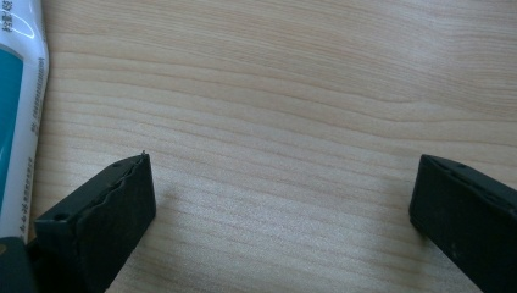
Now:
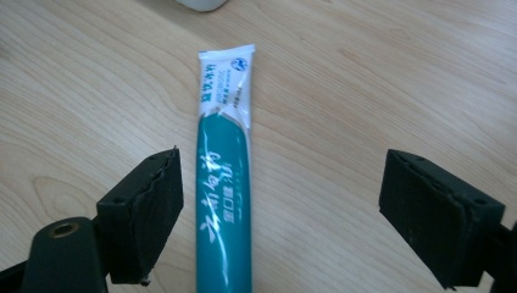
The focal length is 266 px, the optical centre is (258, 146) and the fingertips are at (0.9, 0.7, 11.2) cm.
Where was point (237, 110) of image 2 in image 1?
[10, 35]
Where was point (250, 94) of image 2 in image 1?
[42, 16]
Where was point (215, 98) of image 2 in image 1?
out of view
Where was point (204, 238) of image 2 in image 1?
out of view
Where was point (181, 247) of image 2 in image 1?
out of view
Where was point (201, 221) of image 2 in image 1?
out of view
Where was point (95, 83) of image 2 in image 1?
out of view
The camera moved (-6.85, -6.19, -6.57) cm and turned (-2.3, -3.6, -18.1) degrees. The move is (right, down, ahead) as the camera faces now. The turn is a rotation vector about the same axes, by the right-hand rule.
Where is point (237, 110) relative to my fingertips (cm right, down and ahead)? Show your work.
Same point in image 1: (10, 35)
Lens distortion: small
Corrected for the turn = (10, 35) rotated by (2.3, 3.6, 18.1) degrees = (80, -39)
Shift in x = 80 − 237 = -157 px
Pixels from centre = 80 − 258 = -178 px
Depth = (focal length × move right − pixels from centre × move ahead) / shift = (266 × (-6.85) − (-178) × (-6.57)) / (-157) = (-1822.1 − 1169.46) / (-157) = -2991.56 / (-157) = 19.1 cm
Right of the camera = (x − centre x) × depth / focal length = (237 − 258) × 19.1 / 266 = -1.5 cm
Down from the camera = (y − centre y) × depth / focal length = (110 − 146) × 19.1 / 266 = -2.6 cm
Offset = (right, down, depth) − fingertips = (-1.5, -2.6, 19.1) − (0.9, 0.7, 11.2) = (-2.4, -3.3, 7.9) cm
Between the fingers? no
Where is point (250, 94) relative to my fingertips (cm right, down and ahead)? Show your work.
Same point in image 1: (42, 16)
Lens distortion: small
Corrected for the turn = (42, 16) rotated by (2.3, 3.6, 18.1) degrees = (114, -49)
Shift in y = -49 − 94 = -143 px
Pixels from centre = -49 − 146 = -195 px
Depth = (focal length × move down − pixels from centre × move ahead) / shift = (266 × (-6.19) − (-195) × (-6.57)) / (-143) = (-1646.54 − 1281.15) / (-143) = -2927.69 / (-143) = 20.5 cm
Right of the camera = (x − centre x) × depth / focal length = (250 − 258) × 20.5 / 266 = -0.6 cm
Down from the camera = (y − centre y) × depth / focal length = (94 − 146) × 20.5 / 266 = -4.0 cm
Offset = (right, down, depth) − fingertips = (-0.6, -4.0, 20.5) − (0.9, 0.7, 11.2) = (-1.5, -4.7, 9.3) cm
Between the fingers? no
